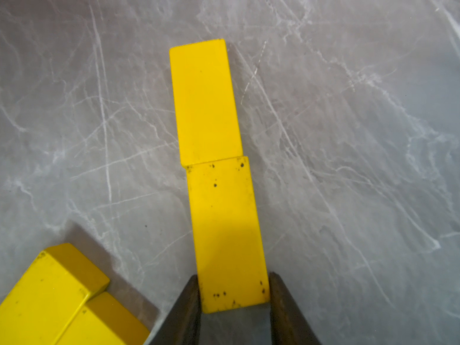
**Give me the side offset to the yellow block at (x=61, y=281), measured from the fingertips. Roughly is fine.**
My estimate is 8 cm to the left.

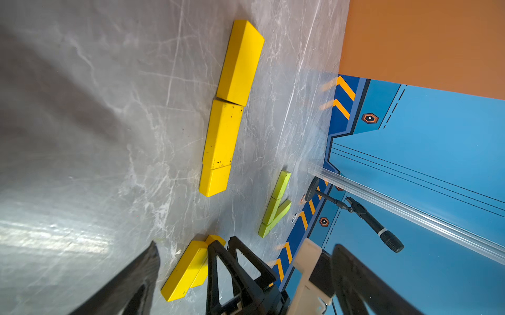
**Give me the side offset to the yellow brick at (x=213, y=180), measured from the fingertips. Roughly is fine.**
My estimate is 3 cm to the left.

